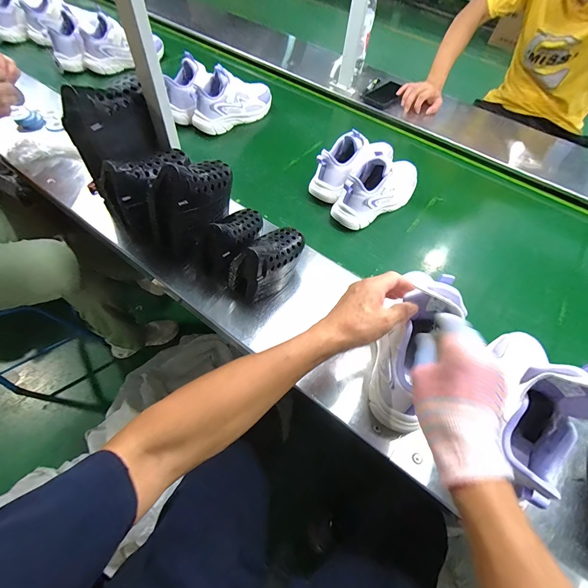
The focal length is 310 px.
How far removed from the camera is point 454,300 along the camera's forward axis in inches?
15.54

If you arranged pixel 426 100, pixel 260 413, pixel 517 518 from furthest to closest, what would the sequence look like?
1. pixel 426 100
2. pixel 260 413
3. pixel 517 518

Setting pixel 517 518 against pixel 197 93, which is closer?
pixel 517 518

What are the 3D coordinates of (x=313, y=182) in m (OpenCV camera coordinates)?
(0.043, -0.250, 0.685)

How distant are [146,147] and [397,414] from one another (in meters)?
0.60

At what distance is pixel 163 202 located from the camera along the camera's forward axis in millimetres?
462

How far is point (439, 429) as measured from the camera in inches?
10.83

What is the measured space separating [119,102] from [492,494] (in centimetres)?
68.2

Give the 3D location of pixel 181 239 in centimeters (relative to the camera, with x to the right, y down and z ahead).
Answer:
(-19.0, -9.1, 51.7)

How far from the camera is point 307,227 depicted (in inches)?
27.19

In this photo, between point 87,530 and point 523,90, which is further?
point 523,90

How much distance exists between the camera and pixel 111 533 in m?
0.22

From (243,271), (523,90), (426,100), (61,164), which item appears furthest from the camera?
(523,90)

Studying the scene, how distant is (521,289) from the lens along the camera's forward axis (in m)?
0.61

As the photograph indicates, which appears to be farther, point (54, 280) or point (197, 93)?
point (197, 93)

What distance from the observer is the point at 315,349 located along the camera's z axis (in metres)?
0.34

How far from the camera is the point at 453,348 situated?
29.4cm

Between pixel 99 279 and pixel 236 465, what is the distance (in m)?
0.64

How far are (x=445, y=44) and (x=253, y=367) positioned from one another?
1.12 meters

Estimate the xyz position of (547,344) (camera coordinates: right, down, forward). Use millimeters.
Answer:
(462, 92, 560)

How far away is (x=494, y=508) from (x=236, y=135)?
0.94 m

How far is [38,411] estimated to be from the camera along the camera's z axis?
1083mm

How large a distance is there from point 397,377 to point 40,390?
132.3cm
